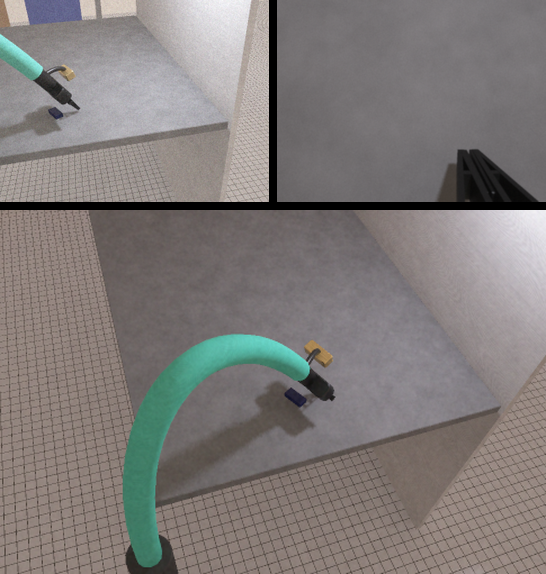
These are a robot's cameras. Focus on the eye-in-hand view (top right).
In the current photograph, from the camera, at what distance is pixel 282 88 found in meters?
0.126

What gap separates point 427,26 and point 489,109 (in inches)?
2.44

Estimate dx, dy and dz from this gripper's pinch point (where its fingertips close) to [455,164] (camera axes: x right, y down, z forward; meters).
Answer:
(-0.004, 0.006, 0.009)

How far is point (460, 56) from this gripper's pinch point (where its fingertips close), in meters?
0.060

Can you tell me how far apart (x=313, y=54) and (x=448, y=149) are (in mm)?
94

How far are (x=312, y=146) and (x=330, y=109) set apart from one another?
21mm

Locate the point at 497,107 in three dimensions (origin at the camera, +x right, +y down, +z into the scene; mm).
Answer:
(47, 3, 124)

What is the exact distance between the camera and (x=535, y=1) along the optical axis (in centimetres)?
14.7

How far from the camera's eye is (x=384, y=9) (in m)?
0.143

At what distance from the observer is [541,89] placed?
0.418ft

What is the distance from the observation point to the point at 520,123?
0.121m

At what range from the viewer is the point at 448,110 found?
123mm

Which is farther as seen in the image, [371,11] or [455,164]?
[371,11]

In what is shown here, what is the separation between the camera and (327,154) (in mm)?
115

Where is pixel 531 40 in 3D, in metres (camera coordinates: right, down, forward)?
(0.073, -0.037, 0.137)

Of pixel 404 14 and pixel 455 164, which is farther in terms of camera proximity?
pixel 404 14

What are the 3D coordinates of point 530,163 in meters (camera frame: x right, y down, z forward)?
(0.060, 0.032, 0.115)

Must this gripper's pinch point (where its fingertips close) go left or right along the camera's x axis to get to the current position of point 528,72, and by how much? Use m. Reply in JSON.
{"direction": "right", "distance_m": 0.042}

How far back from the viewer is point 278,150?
0.378ft

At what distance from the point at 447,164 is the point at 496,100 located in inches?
1.74

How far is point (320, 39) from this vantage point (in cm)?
13.6

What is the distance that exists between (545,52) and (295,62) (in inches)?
5.79

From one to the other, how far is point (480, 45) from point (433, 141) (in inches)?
2.54
